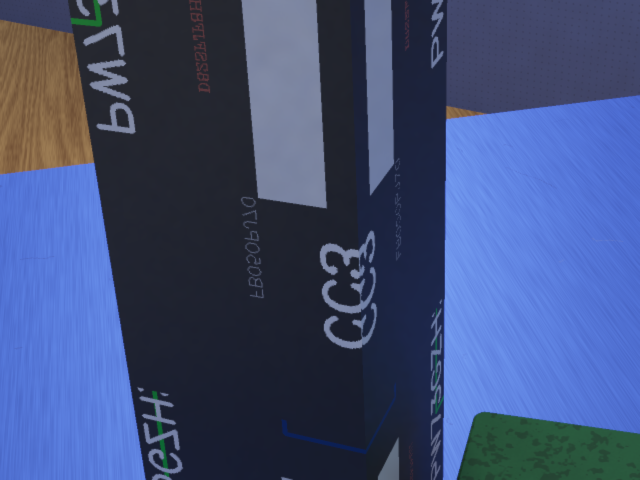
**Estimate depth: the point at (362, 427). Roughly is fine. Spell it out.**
eleven inches

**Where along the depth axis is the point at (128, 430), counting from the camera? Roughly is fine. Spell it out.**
sixteen inches

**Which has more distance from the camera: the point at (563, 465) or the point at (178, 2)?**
the point at (563, 465)

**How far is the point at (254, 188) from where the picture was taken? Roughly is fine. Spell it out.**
ten inches

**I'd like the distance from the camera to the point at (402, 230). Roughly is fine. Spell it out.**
twelve inches

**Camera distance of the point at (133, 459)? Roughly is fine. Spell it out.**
sixteen inches

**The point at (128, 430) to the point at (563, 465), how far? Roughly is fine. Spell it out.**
six inches

